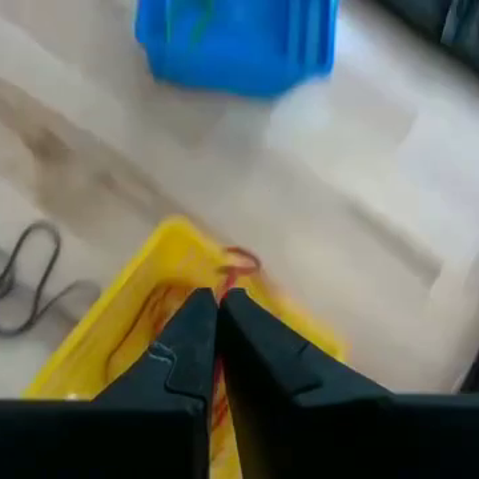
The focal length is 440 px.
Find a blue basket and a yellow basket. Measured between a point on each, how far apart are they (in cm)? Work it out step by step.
Blue basket: pixel (206, 35), depth ≈ 30.0 cm
Yellow basket: pixel (180, 257), depth ≈ 23.4 cm
Difference in the image plane ≈ 15.2 cm
Depth difference = 30.0 − 23.4 = 6.6 cm
Distance = √(difference in the image plane² + depth difference²) = √(15.2² + 6.6²) = 16.6 cm
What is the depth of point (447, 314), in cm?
28.4
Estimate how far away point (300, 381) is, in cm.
6.3
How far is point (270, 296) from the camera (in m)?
0.271
